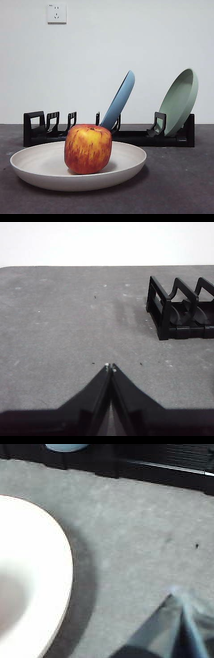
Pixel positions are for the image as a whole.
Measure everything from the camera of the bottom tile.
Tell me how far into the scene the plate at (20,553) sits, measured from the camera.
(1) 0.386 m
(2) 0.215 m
1

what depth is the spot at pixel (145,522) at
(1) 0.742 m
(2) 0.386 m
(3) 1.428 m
2

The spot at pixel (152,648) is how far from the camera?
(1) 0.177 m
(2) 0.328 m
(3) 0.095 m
3

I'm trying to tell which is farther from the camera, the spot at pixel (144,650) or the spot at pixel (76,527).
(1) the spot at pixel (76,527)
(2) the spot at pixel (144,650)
1

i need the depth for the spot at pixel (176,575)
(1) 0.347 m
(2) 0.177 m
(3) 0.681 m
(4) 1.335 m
1

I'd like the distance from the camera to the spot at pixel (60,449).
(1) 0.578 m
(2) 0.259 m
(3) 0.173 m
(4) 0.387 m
4

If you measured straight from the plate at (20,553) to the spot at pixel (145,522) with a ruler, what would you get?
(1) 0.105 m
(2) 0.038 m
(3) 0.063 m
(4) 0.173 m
1

